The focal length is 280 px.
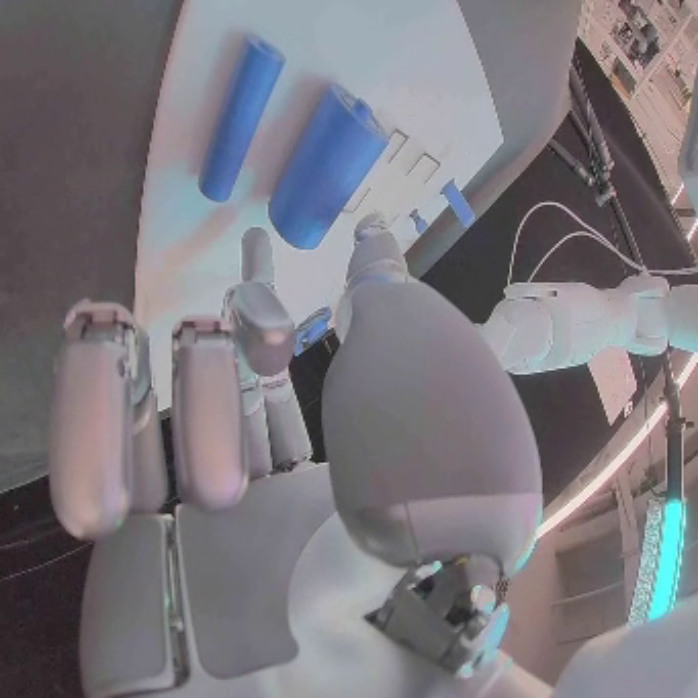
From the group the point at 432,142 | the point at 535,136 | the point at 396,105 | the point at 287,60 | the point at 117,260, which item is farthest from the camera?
the point at 535,136

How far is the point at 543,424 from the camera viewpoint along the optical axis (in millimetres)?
938

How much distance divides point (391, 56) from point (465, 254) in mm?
692

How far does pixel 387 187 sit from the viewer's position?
6.64 inches

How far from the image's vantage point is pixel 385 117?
0.131 meters

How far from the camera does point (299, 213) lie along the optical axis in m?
0.115

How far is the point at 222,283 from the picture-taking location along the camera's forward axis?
16.2 cm

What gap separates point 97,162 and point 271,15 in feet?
0.236

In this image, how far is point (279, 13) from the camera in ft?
0.192

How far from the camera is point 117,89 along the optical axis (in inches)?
1.85

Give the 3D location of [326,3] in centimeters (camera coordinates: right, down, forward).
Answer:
(-0.5, -9.4, 6.3)

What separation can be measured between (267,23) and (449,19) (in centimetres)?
10.0

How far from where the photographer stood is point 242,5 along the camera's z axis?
50 mm

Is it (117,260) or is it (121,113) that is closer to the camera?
(121,113)

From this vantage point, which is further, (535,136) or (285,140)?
(535,136)

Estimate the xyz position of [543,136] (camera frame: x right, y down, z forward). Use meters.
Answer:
(0.422, -0.337, 0.428)

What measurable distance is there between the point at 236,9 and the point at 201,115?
0.108 feet

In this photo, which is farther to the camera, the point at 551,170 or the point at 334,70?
the point at 551,170

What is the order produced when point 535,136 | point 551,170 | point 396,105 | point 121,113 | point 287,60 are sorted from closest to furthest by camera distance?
point 121,113 → point 287,60 → point 396,105 → point 535,136 → point 551,170

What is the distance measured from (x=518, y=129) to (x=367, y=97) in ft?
1.090

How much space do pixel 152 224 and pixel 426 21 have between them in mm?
149

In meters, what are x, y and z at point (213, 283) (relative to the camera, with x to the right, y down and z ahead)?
(-0.084, -0.032, 0.155)

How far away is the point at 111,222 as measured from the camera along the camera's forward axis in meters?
0.080
